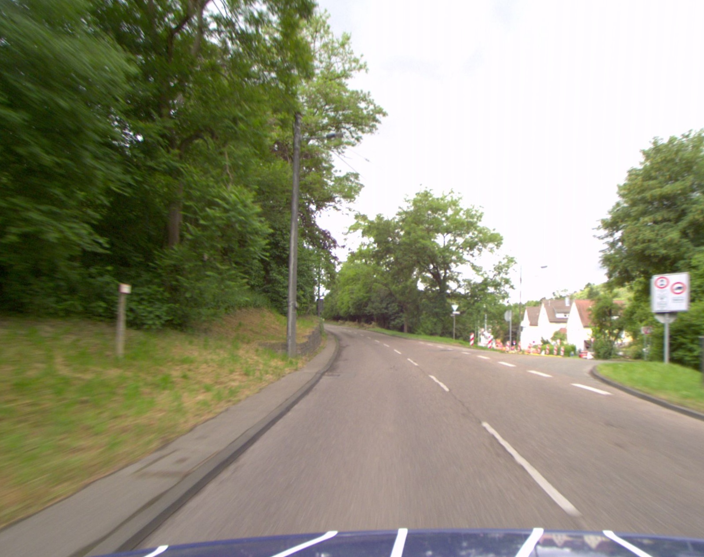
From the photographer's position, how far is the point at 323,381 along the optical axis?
39.8 feet

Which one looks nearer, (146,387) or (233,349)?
(146,387)

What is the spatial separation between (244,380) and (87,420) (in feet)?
15.0

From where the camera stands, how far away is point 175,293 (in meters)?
15.0

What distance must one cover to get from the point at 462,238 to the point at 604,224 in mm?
11421

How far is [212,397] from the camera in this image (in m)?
8.11

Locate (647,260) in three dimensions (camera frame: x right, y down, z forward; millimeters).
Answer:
(18870, -1207, 23548)

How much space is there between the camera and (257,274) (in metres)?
23.6

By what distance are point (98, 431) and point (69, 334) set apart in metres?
5.18

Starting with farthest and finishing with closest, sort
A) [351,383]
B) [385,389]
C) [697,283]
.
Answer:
[697,283]
[351,383]
[385,389]

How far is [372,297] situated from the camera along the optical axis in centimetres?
7036

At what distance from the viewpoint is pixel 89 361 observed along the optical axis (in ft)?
29.2

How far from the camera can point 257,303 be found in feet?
73.3

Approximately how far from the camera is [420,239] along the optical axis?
35.3 metres

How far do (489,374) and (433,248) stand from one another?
23.6 meters

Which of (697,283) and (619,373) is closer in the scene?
(619,373)

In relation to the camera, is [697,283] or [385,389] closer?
[385,389]

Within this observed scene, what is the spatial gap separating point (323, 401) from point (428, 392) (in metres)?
2.54

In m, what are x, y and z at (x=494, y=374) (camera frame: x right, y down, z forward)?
(4.72, 3.12, 12.35)

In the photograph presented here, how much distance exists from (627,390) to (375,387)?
6.16 meters

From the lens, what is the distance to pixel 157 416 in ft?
21.4

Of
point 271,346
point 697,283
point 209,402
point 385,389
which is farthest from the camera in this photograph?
point 697,283

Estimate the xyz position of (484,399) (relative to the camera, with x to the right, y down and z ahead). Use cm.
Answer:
(300, 268, 840)
